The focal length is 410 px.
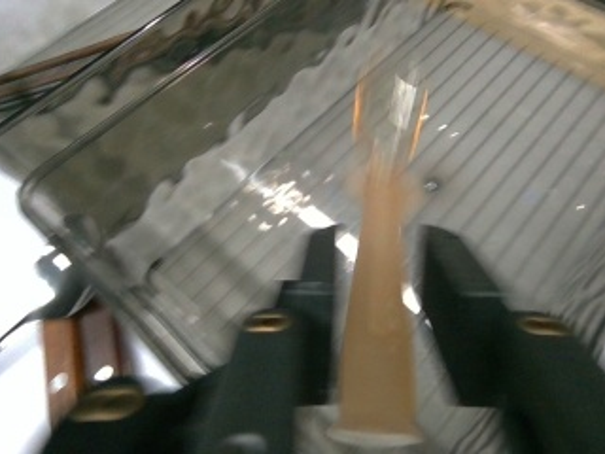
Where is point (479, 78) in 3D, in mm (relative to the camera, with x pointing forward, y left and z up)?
(225, -101, 85)

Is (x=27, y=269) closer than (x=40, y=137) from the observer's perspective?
No

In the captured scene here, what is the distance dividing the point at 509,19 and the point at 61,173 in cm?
24.8

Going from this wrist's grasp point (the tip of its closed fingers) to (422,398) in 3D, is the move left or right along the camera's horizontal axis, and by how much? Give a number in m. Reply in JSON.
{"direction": "right", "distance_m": 0.028}

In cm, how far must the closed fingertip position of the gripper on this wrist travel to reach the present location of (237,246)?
10.1

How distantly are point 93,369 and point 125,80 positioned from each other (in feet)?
0.379

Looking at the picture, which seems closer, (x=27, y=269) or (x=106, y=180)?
(x=106, y=180)

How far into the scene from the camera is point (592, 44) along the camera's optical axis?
211 millimetres

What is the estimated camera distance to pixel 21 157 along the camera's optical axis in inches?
6.13

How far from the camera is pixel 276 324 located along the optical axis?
68 millimetres

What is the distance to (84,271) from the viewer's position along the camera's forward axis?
12.2 cm

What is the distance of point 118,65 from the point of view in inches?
6.39

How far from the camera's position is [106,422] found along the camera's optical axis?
55mm

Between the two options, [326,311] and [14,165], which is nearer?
[326,311]

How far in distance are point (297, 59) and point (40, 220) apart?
156mm

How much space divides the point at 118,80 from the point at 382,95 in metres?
0.134

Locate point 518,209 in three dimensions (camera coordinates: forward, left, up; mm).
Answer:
(186, -103, 8)

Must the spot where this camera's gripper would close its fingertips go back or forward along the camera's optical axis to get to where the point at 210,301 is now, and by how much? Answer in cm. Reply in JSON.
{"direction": "forward", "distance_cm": 7.7}

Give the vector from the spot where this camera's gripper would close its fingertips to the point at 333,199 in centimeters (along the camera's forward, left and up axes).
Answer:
(9.1, 0.3, 2.0)

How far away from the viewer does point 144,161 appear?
0.571 ft

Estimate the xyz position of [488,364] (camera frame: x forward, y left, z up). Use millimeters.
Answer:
(66, -31, -23)

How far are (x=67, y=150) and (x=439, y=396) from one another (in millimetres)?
160

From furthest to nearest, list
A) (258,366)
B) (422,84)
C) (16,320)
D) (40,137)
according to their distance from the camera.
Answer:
(422,84) > (16,320) > (40,137) > (258,366)

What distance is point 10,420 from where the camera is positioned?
0.178m

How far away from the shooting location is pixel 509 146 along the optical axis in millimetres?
202

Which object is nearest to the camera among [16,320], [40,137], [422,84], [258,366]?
[258,366]
